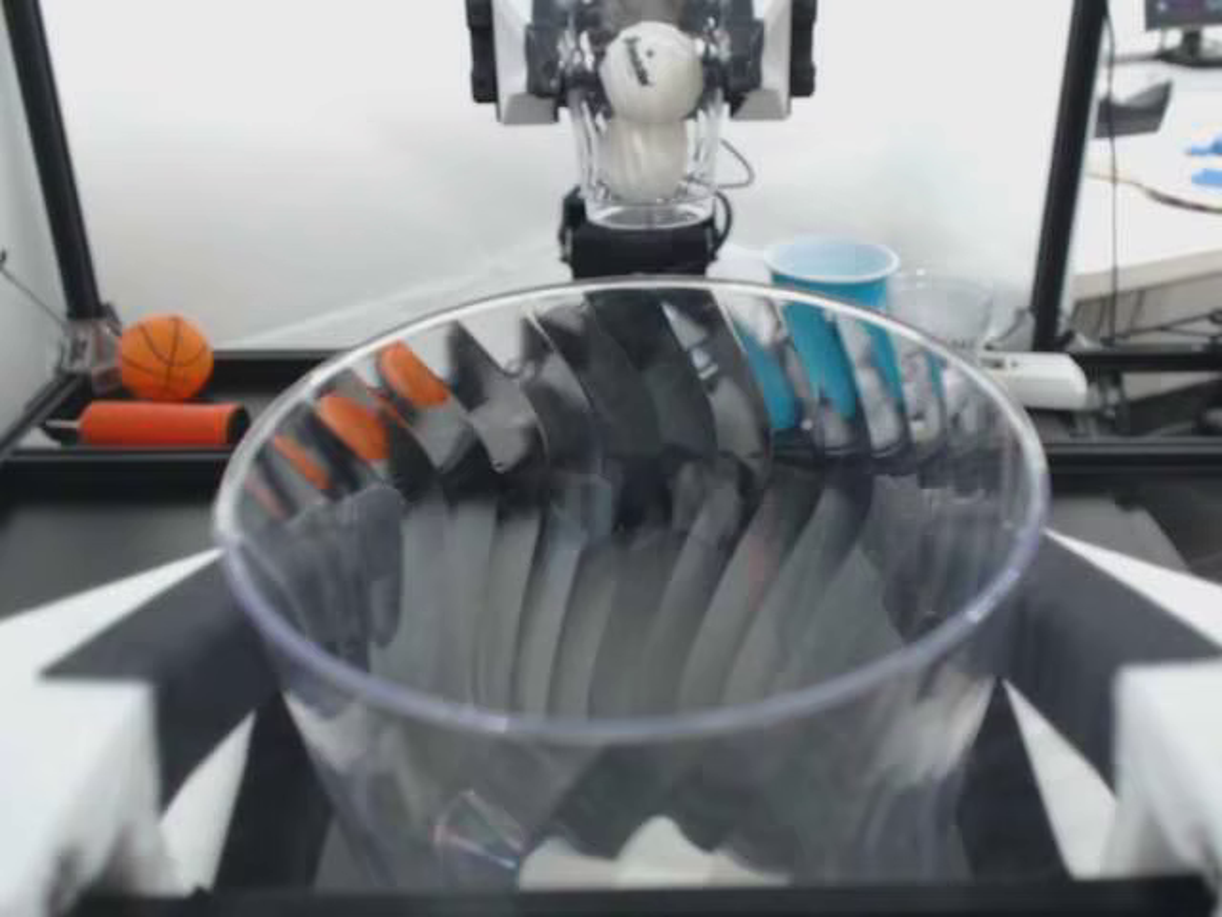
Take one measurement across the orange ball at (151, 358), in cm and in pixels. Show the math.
Physical span: about 6.6 cm
Edges: (117, 358), (212, 358)
Span in the image = 212 - 117 = 95 px
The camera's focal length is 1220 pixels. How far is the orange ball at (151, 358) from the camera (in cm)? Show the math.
Distance from the camera = focal length * physical span / span in the image = 1220 * 6.6 / 95 = 84.8 cm
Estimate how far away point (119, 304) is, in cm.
96.0
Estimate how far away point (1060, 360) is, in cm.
90.3
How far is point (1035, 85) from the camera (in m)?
0.898
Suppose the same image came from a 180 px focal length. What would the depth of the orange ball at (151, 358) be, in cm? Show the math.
Distance from the camera = focal length * physical span / span in the image = 180 * 6.6 / 95 = 12.5 cm
